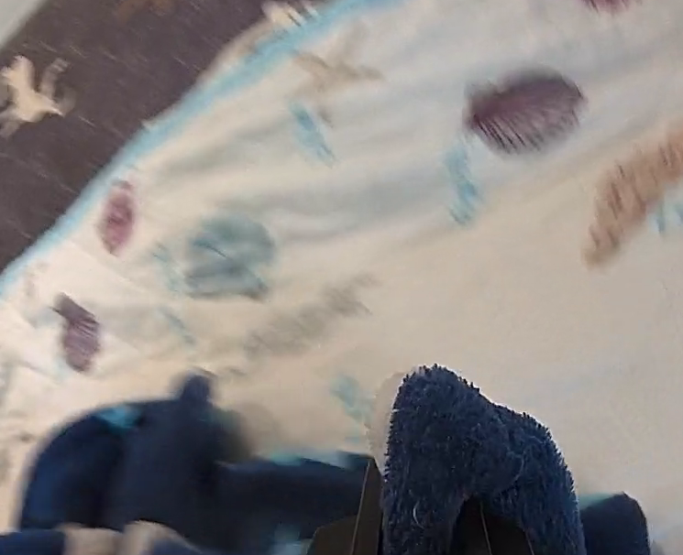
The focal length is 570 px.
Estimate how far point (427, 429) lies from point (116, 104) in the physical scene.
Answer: 797 millimetres
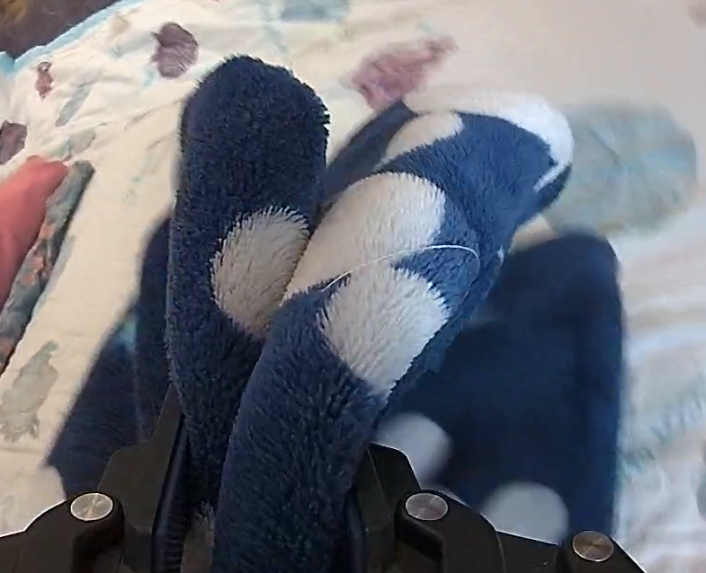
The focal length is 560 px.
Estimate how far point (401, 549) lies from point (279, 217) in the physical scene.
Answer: 60 millimetres
